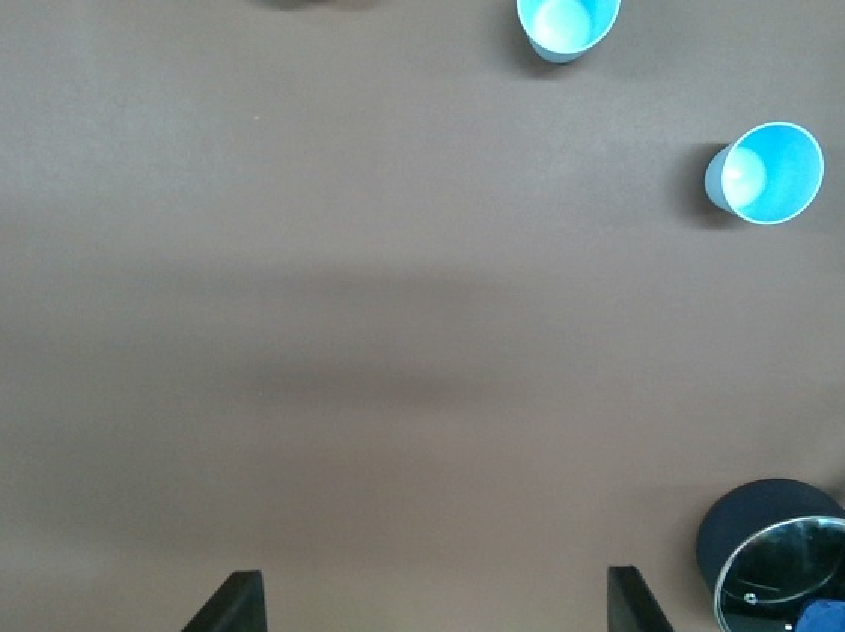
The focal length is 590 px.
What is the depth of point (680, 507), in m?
0.621
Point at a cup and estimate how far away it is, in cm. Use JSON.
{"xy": [765, 176], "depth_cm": 51.4}
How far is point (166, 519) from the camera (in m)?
0.678
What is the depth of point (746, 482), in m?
0.608
